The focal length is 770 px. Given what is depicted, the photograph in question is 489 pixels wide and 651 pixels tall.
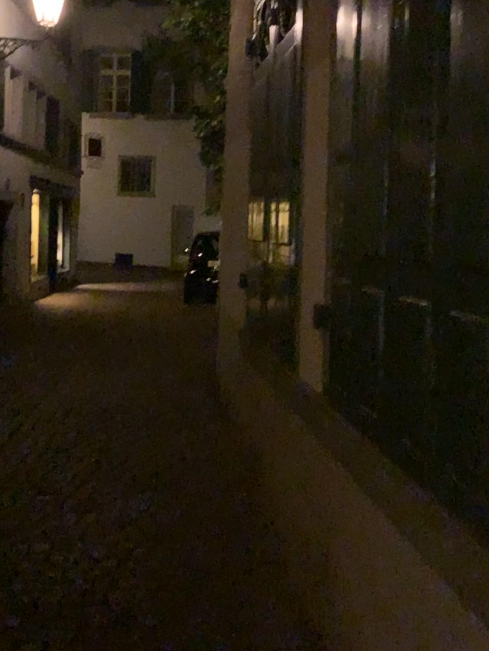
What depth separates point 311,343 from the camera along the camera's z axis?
10.4 feet

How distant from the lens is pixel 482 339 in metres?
1.68

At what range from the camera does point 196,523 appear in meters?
4.00

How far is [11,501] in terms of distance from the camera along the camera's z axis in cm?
424

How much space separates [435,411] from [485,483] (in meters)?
0.29

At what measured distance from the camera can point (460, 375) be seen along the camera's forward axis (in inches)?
70.1

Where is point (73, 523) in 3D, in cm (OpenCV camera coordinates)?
(-86, 99, 397)

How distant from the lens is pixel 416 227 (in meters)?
2.05

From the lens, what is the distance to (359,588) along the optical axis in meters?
2.50

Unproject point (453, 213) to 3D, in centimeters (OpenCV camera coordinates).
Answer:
(49, -27, 180)

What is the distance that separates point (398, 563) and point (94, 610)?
148cm

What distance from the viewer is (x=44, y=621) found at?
3.06 m

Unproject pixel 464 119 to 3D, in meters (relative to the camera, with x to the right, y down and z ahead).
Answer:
(0.51, -0.48, 1.74)

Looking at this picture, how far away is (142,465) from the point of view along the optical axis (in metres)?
4.88

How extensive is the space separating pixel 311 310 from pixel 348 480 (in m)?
0.81

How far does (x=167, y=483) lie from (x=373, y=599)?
7.79 ft
